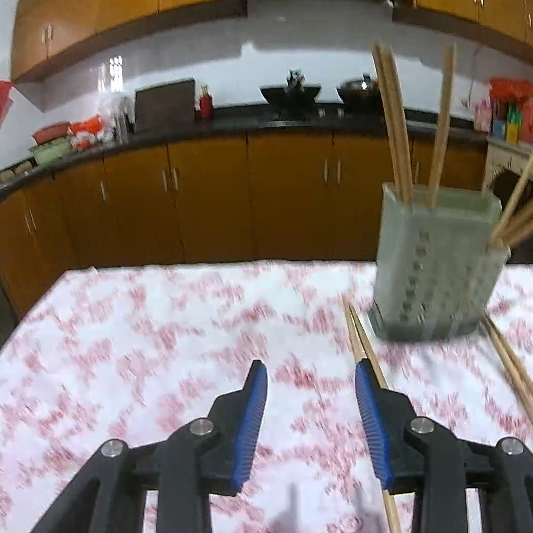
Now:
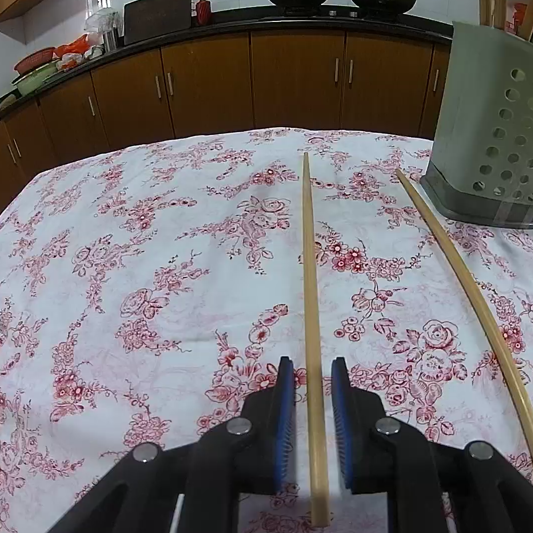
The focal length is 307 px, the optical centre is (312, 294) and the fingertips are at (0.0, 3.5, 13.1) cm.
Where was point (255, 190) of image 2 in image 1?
[245, 326]
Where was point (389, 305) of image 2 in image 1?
[326, 410]
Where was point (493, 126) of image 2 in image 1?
[408, 275]
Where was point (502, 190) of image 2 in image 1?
[424, 317]
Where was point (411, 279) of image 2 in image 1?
[345, 392]
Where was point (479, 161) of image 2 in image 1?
[401, 300]
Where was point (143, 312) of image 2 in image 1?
[174, 410]
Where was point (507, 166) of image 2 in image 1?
[425, 300]
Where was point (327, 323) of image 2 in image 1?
[286, 421]
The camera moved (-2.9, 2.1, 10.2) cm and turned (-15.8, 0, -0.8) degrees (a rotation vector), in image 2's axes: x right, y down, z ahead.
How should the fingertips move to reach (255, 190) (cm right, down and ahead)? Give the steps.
Same point in image 1: (245, 326)
Lens distortion: too large to triangulate
Depth ≈ 22.0 cm
Right of the camera ≈ -4.3 cm
Down from the camera ≈ -7.9 cm
Offset = (right, down, depth) - fingertips = (-4.3, -7.9, 22.0) - (0.0, 3.5, 13.1) = (-4.3, -11.4, 8.9) cm
Would the fingertips close on that exact spot? no
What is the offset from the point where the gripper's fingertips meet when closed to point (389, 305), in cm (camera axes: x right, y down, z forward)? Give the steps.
Same point in image 1: (326, 410)
Lens distortion: small
Without the rotation = (326, 410) rotated by (15.8, 0, 0.8) degrees = (324, 320)
Parallax in x = 324 - 389 = -65 px
Pixels from centre = 324 - 312 = 12 px
Depth = (focal length × move right - pixels from centre × move ahead) / parallax = (307 × (-2.9) - 12 × 10.2) / (-65) = (-890.3 - 122.4) / (-65) = -1012.7 / (-65) = 15.6 cm
Right of the camera = (x - centre x) × depth / focal length = (389 - 312) × 15.6 / 307 = 3.9 cm
Down from the camera = (y - centre y) × depth / focal length = (305 - 294) × 15.6 / 307 = 0.6 cm
Offset = (right, down, depth) - fingertips = (3.9, 0.6, 15.6) - (0.0, 3.5, 13.1) = (3.9, -2.9, 2.5) cm
Would the fingertips close on that exact spot? no
